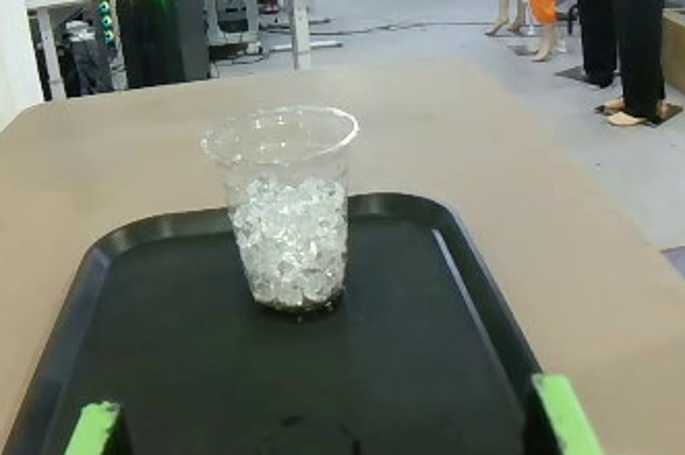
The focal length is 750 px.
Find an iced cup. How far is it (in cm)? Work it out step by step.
Pixel: (303, 199)
Endpoints: (280, 108), (280, 311)
Size in pixels = 311 − 108 = 203 px
Actual size ≈ 11.4 cm
Depth = focal length × actual size ÷ size in pixels = 750 × 11.4 ÷ 203 = 42.1 cm
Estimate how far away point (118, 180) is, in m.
0.681
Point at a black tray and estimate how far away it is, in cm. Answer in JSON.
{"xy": [239, 393], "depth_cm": 36.1}
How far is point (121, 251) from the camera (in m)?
0.527
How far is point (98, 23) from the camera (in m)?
3.538
